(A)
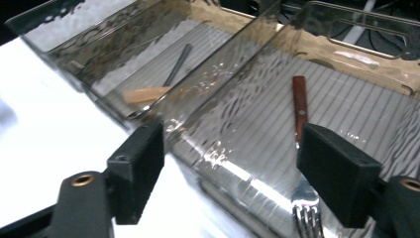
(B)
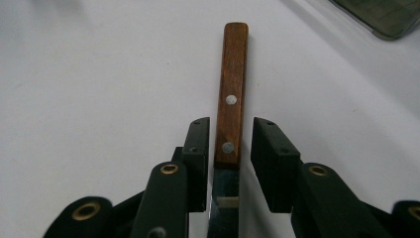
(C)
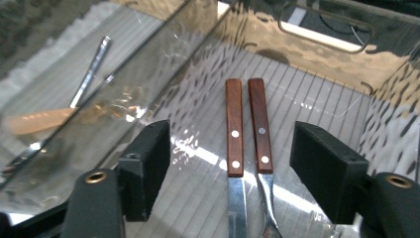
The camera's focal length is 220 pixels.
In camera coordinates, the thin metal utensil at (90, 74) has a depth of 24.6 cm.
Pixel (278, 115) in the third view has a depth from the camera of 21.3 cm.
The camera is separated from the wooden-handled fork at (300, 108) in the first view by 25.4 cm.
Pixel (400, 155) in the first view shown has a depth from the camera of 18.8 cm.
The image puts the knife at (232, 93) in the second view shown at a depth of 10.3 cm.
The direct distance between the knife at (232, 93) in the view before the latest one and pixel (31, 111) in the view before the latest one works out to 13.6 cm.
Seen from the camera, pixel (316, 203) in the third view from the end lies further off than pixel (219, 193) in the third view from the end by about 4.3 cm.
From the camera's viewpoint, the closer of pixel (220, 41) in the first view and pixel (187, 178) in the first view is pixel (187, 178) in the first view.
